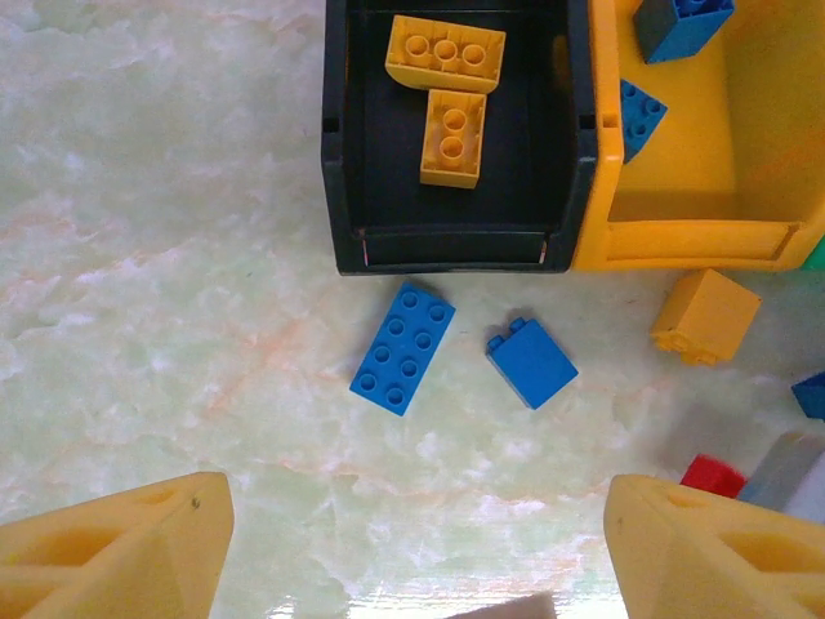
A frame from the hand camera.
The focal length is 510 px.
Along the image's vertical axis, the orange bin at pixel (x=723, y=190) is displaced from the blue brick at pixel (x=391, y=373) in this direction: up.
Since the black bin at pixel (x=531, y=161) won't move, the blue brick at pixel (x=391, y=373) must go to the right in the image to meet it.
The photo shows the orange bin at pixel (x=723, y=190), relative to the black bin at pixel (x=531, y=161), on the right.
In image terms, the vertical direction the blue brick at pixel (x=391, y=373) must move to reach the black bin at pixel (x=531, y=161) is up.
